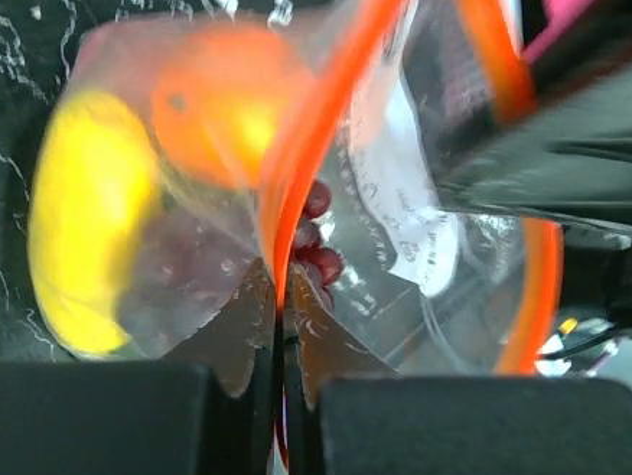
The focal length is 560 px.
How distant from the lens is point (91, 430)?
32mm

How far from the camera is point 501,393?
3.5 cm

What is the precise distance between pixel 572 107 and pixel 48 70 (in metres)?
0.282

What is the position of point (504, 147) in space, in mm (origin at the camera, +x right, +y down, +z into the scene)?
(54, -26, 162)

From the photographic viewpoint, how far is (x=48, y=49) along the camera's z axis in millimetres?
312

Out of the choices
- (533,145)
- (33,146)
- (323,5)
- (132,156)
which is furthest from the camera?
(323,5)

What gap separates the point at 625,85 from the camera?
5.77 inches

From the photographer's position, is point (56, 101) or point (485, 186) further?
point (56, 101)

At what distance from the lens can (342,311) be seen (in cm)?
41.9

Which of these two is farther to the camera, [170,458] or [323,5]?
[323,5]

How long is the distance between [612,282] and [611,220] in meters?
0.327

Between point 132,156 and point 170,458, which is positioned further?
point 132,156

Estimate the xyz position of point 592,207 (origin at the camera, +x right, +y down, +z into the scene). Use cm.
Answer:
(8.3, -0.9, 17.1)

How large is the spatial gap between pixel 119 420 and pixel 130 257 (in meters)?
0.217

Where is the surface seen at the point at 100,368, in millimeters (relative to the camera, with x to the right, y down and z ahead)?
(-13, 8, 34)

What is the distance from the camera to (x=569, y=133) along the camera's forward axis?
0.157 m

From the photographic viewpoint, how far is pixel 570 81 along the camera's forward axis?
0.519 ft

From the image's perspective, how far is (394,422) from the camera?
3.4 centimetres

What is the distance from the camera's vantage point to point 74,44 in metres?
0.319

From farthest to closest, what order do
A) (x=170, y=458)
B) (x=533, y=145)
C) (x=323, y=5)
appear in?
(x=323, y=5) > (x=533, y=145) > (x=170, y=458)

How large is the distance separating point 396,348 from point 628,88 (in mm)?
325

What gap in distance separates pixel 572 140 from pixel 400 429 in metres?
0.147

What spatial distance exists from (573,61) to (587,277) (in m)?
0.362
